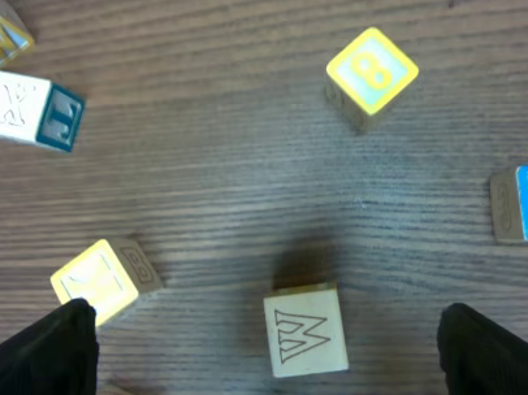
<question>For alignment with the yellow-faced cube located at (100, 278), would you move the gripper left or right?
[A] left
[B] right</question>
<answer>A</answer>
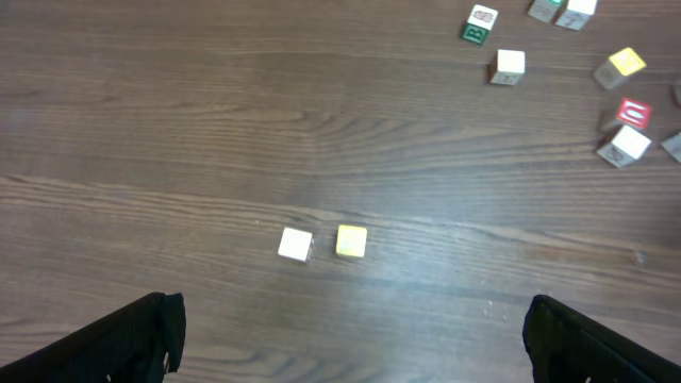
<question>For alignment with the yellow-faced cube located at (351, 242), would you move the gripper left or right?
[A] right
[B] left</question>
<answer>A</answer>
